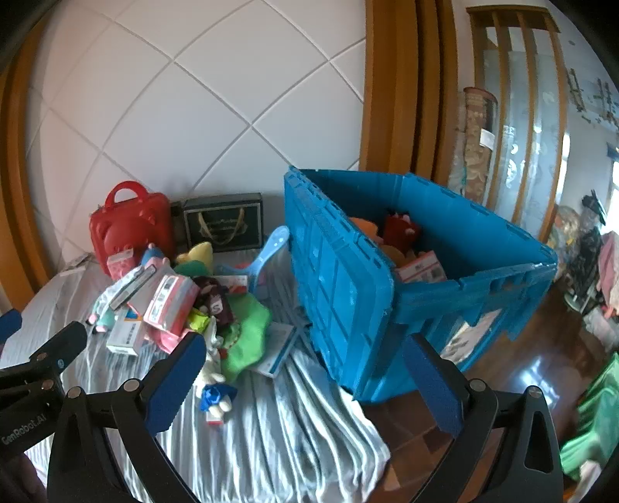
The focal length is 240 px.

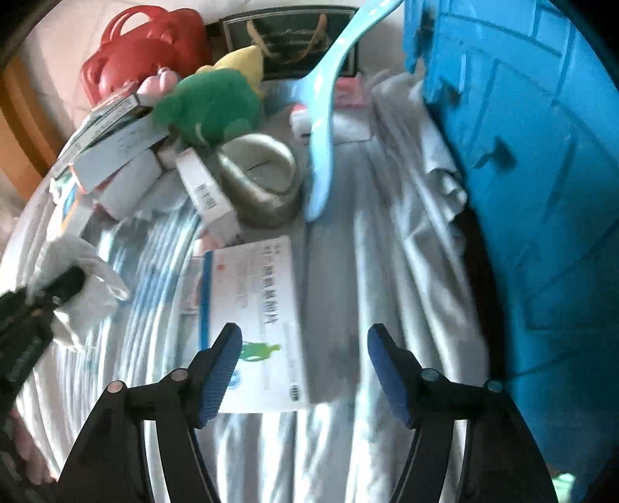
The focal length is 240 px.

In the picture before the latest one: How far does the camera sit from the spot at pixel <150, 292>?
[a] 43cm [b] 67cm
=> a
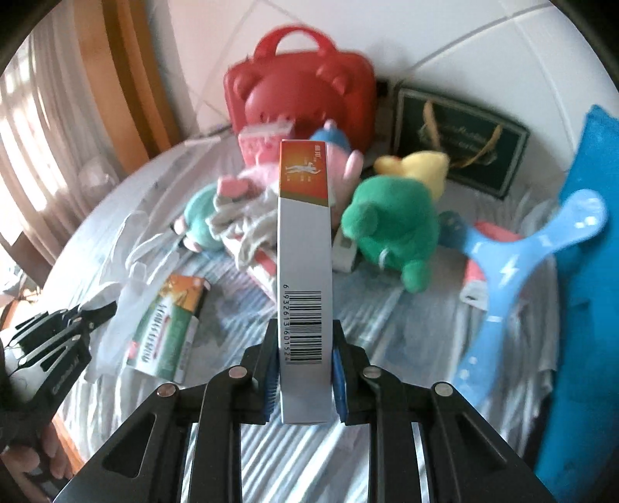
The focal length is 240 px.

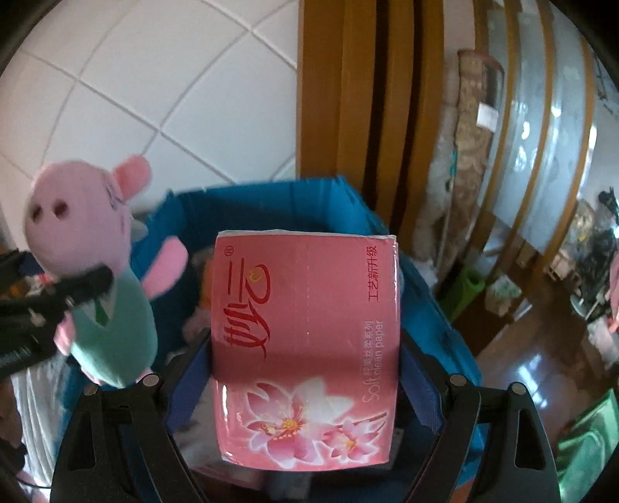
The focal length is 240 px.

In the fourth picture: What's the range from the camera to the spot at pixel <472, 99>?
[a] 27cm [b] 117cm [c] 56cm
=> c
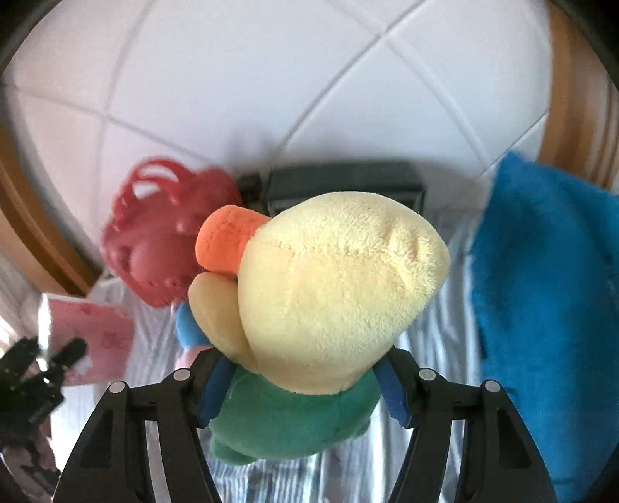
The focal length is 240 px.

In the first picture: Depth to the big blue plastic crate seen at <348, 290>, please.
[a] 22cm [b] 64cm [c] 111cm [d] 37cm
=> a
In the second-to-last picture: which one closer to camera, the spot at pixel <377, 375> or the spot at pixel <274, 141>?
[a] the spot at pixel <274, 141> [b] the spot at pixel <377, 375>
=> b
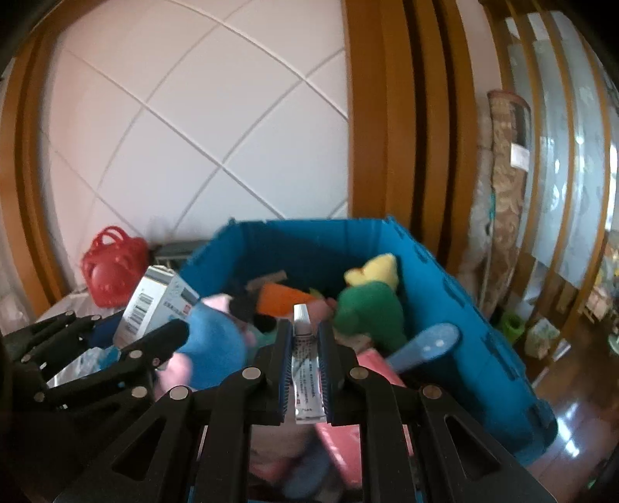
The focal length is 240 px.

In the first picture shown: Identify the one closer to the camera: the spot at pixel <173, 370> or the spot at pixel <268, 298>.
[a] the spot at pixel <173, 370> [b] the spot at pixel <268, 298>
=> a
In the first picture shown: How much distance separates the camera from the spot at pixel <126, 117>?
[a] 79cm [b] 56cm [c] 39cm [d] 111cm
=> b
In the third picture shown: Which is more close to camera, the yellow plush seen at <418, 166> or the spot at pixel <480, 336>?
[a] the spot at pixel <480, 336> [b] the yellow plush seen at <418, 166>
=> a
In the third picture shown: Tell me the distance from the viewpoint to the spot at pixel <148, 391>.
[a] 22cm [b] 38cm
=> a
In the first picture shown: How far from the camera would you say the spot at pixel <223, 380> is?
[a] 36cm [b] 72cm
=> a
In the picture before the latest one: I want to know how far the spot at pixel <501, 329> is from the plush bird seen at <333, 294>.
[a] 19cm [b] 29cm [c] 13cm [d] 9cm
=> b
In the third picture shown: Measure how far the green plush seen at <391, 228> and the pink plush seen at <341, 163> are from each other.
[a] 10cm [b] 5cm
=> a
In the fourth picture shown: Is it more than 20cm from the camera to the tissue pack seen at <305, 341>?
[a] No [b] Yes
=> a
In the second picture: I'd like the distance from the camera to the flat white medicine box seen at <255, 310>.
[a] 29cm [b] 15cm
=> b
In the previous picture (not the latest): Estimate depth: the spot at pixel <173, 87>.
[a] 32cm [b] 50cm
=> a
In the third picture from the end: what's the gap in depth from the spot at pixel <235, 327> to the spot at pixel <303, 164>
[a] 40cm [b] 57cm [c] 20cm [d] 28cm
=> b
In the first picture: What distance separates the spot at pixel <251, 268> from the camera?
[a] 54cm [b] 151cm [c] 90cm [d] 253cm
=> a
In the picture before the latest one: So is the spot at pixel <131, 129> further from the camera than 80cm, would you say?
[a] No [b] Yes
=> a
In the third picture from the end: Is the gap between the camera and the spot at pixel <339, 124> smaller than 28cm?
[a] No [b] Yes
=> a
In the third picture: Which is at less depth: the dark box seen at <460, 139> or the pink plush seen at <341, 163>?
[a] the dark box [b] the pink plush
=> b
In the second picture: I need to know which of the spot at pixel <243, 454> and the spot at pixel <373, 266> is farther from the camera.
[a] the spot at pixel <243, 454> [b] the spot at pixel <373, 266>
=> b
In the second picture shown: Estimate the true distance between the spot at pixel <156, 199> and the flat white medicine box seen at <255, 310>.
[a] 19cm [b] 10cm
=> a
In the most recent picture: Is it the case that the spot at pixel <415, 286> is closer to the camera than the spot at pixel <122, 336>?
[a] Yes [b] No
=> b
